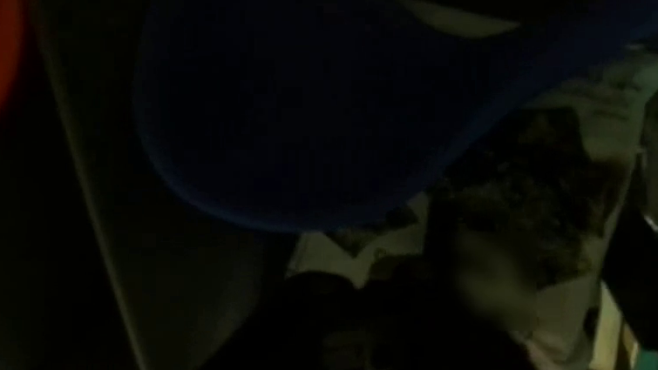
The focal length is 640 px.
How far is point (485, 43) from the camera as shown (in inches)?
6.07

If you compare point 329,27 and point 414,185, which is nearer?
point 414,185

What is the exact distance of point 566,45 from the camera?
135 millimetres

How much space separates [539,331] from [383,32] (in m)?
0.085

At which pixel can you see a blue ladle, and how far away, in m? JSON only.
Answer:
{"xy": [302, 101], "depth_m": 0.154}

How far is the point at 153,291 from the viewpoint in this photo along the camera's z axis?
0.143 meters

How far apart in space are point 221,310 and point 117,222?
45 mm

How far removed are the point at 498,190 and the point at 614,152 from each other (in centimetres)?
2.9

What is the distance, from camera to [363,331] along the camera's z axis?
11.6cm

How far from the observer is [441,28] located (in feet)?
0.566

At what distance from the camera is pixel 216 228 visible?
0.541ft

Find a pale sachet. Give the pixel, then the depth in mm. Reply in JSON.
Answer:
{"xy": [555, 198], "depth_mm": 143}

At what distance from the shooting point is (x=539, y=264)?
0.469ft

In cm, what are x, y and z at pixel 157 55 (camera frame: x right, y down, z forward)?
(-3.5, -2.7, 13.7)

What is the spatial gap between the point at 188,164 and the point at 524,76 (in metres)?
0.075

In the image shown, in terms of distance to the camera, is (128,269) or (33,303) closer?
(128,269)

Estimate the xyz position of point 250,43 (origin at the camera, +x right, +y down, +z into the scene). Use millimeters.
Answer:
(-18, -34, 155)

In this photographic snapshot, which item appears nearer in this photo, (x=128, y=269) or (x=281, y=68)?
(x=128, y=269)

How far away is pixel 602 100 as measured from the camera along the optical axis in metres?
0.141
